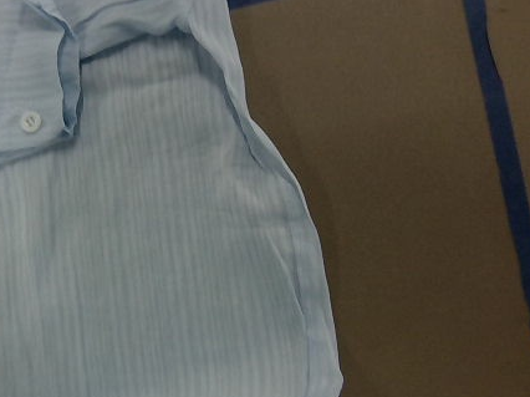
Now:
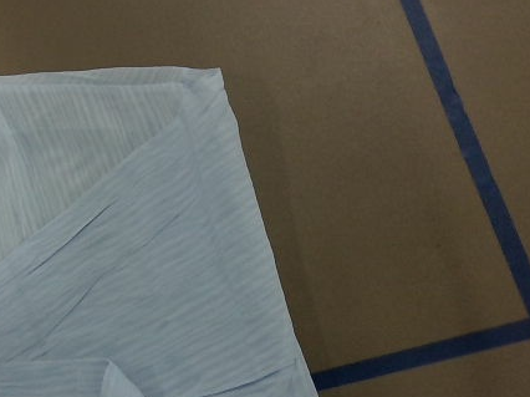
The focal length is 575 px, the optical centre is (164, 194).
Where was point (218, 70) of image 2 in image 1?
out of view
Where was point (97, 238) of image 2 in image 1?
out of view
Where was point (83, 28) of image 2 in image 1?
out of view
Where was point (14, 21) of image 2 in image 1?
out of view
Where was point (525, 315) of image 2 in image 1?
out of view
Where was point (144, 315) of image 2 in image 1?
out of view
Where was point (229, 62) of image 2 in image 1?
out of view
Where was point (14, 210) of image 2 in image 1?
out of view
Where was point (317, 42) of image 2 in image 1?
out of view
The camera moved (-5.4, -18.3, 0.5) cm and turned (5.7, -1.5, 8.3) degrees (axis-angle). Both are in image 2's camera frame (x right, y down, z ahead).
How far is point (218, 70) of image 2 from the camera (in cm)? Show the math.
In image 1: out of view, so can't triangulate
Depth ~ 34.8 cm
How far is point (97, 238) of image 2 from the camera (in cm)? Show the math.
In image 1: out of view, so can't triangulate
Depth ~ 37.0 cm
